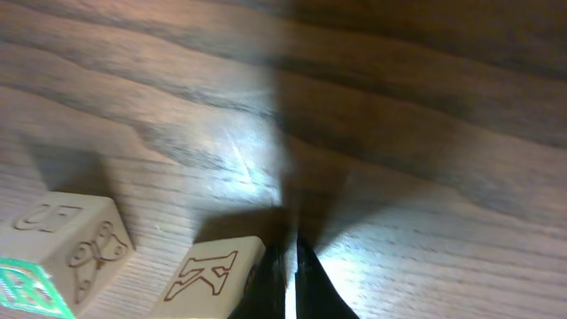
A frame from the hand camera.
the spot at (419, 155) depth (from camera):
7.1 centimetres
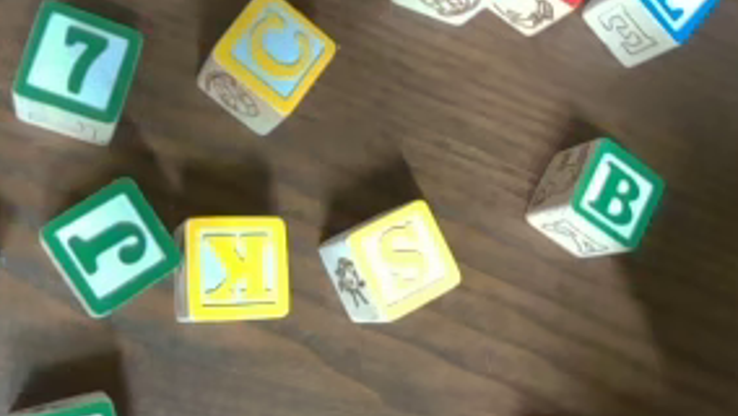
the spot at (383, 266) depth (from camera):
26.4 centimetres
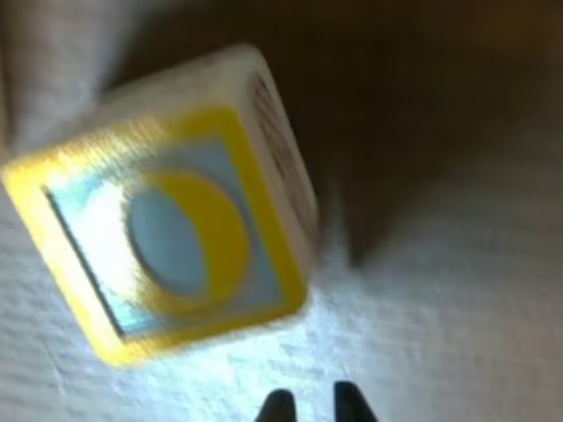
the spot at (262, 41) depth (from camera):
9.7 centimetres
